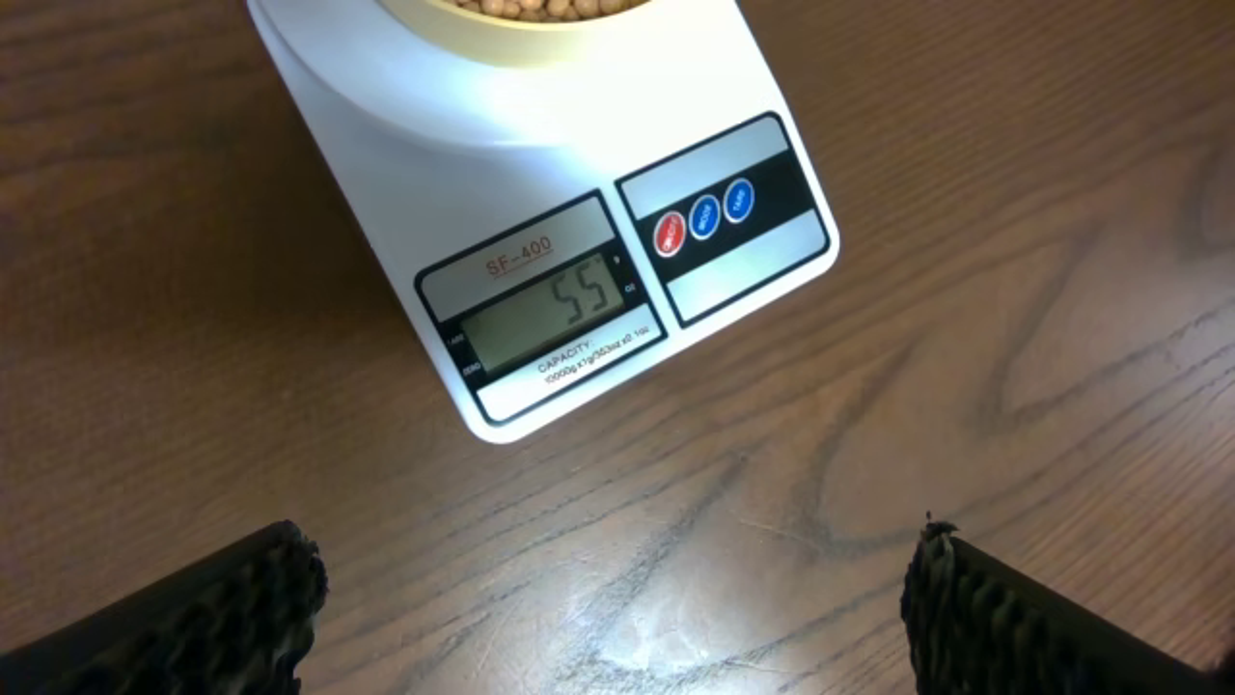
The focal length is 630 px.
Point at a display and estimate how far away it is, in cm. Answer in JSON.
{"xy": [550, 309], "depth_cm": 20.6}
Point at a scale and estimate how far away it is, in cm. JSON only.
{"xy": [585, 194], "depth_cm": 20.8}
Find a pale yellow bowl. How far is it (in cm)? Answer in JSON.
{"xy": [498, 41], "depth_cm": 15.4}
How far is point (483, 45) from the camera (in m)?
0.156
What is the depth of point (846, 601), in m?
0.243
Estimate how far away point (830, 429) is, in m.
0.246
